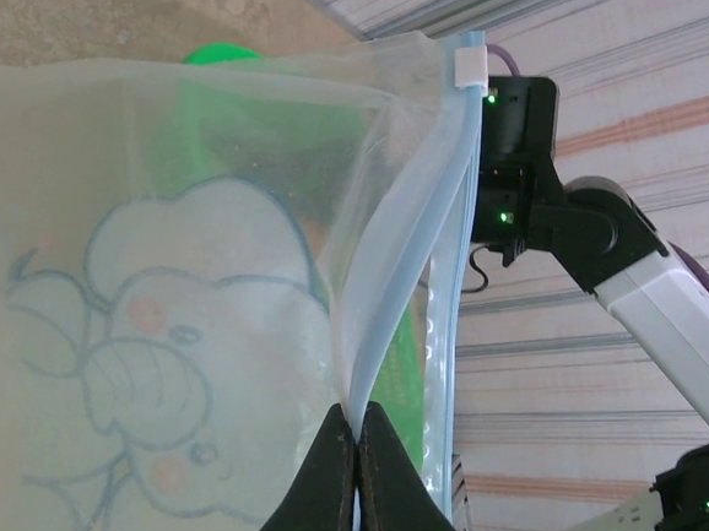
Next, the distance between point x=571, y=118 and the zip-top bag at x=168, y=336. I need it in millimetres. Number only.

665

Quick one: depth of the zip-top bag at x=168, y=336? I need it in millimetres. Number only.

297

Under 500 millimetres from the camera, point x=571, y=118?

no

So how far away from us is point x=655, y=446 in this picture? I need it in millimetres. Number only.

692

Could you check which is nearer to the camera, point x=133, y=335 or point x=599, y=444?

point x=133, y=335

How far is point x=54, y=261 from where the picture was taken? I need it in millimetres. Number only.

281

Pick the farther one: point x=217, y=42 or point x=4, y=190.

point x=217, y=42

